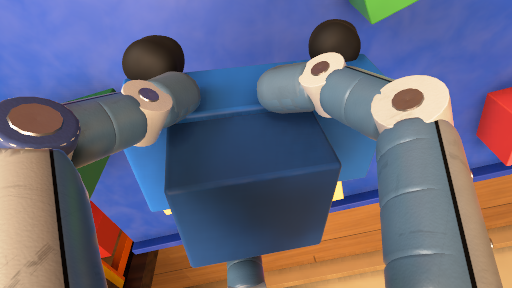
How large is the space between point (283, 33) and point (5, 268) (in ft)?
1.109

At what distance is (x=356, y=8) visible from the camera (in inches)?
11.95

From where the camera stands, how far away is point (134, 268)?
1177 millimetres

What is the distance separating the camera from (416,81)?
75mm

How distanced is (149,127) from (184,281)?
6.469 ft

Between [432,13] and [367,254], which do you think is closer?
[432,13]

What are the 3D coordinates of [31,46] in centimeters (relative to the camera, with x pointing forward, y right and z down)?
(33.7, -25.3, -11.0)

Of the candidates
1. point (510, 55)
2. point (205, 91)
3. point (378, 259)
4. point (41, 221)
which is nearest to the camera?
point (41, 221)

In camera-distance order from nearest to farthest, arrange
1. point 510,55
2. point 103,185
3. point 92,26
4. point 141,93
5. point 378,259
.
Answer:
point 141,93
point 92,26
point 510,55
point 103,185
point 378,259

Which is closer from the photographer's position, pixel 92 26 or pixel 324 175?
pixel 324 175

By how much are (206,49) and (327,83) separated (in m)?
0.285

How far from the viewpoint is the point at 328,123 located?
135mm

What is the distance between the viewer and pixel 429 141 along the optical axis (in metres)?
0.064

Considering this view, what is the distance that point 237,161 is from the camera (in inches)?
4.03

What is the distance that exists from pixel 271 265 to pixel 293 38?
164.7 cm

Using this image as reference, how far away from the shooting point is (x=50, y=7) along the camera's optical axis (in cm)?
31.2

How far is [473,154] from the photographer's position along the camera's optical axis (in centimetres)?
49.4

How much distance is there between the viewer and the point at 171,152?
0.347 ft

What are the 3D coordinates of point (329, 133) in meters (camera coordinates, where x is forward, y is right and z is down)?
(0.139, 0.034, -0.005)

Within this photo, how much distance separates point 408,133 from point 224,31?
1.007ft

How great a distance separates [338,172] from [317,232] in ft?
0.127

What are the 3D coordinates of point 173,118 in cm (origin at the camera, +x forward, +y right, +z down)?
(10.6, -2.9, -0.9)

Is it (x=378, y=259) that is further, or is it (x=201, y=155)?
(x=378, y=259)
